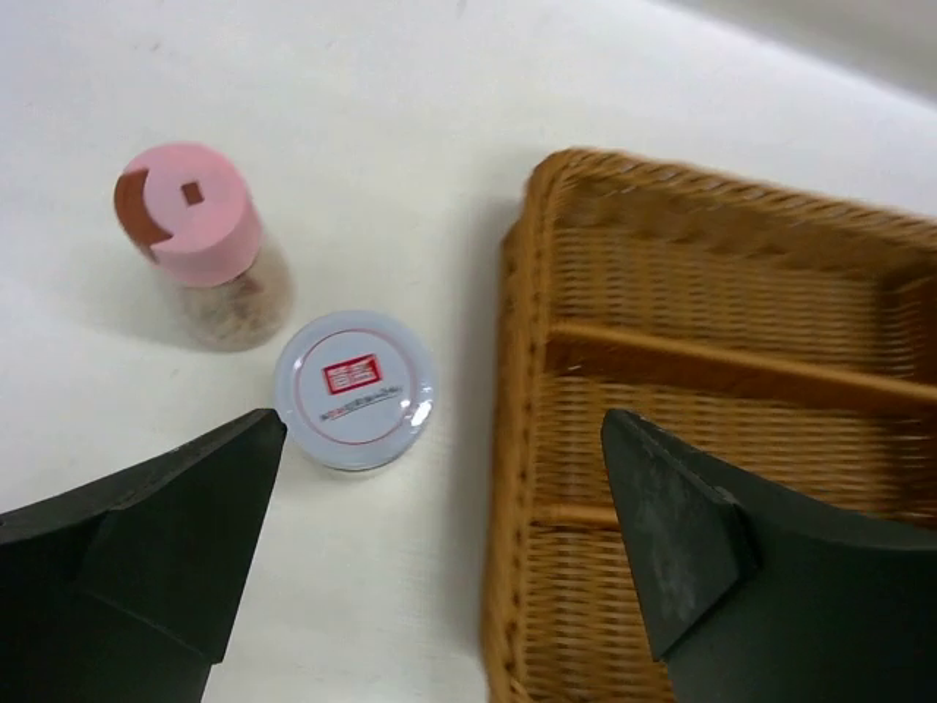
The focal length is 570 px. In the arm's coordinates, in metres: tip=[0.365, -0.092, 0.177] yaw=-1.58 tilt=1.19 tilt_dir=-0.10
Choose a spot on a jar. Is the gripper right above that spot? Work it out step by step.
Jar: at (183, 205)
Spot straight below the gripper: (406, 457)
Error right in the image ≈ -0.086 m
Error up in the image ≈ 0.087 m
Image right, in the arm's axes = (cos(yaw), sin(yaw)) = (cos(-1.58), sin(-1.58)) = (-0.009, -1.000)
Image up, in the arm's axes = (-sin(yaw), cos(yaw)) = (1.000, -0.009)
Move = error right × image right + error up × image up = -0.086 × (-0.009, -1.000) + 0.087 × (1.000, -0.009) = (0.088, 0.085) m
Target = tip + move = (0.365, -0.092) + (0.088, 0.085) = (0.453, -0.007) m
Distance to move = √(0.088² + 0.085²) = 0.122 m
Lined up (within 0.02 m)? 0.122 ≥ 0.02, so no
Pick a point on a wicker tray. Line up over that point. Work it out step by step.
Wicker tray: at (756, 315)
Spot straight below the gripper: (406, 457)
Error right in the image ≈ 0.229 m
Error up in the image ≈ 0.104 m
Image right, in the arm's axes = (cos(yaw), sin(yaw)) = (cos(-1.58), sin(-1.58)) = (-0.009, -1.000)
Image up, in the arm's axes = (-sin(yaw), cos(yaw)) = (1.000, -0.009)
Move = error right × image right + error up × image up = 0.229 × (-0.009, -1.000) + 0.104 × (1.000, -0.009) = (0.102, -0.230) m
Target = tip + move = (0.365, -0.092) + (0.102, -0.230) = (0.467, -0.322) m
Distance to move = √(0.102² + (-0.230)²) = 0.252 m
Lined up before moving (within 0.02 m)? 0.252 ≥ 0.02, so no
